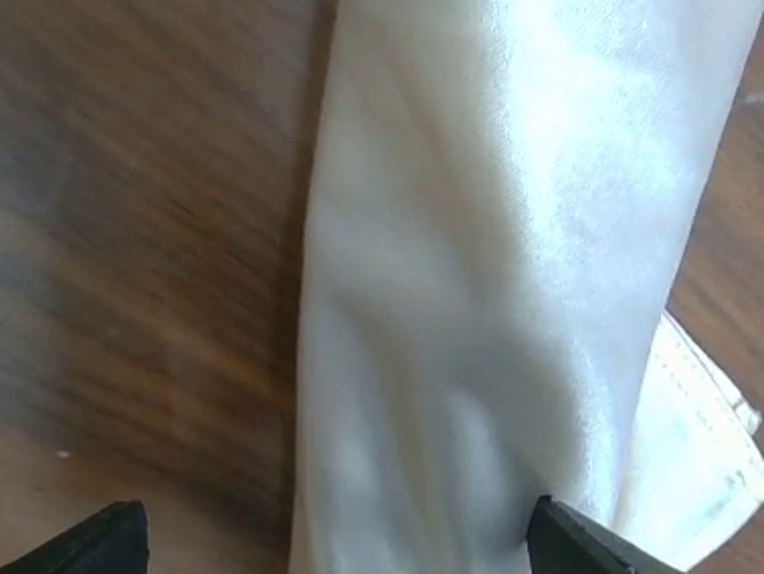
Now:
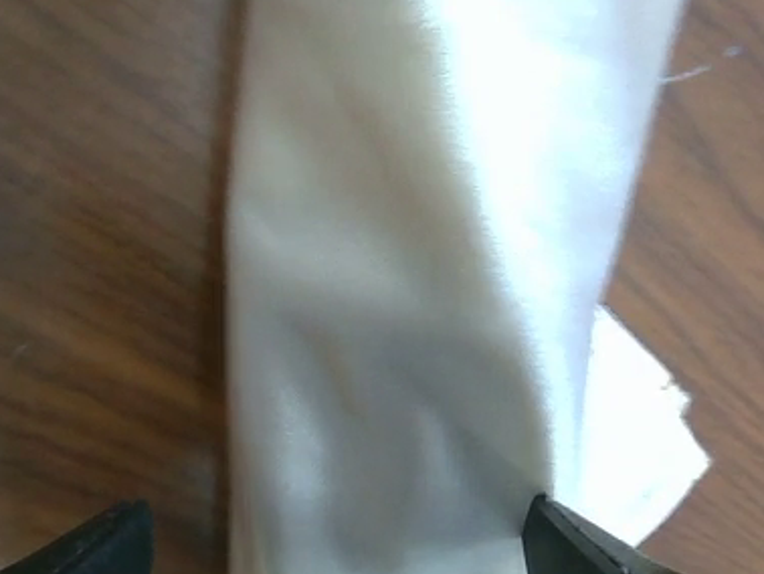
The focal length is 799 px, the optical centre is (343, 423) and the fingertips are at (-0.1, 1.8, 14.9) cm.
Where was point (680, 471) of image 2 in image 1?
[747, 492]
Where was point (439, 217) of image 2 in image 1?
[490, 223]
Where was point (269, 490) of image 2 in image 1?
[326, 479]
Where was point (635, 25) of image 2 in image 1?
[699, 41]
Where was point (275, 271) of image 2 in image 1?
[342, 269]
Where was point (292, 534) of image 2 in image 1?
[345, 523]
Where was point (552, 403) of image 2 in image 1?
[589, 409]
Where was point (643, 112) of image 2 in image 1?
[711, 128]
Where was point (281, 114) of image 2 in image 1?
[356, 119]
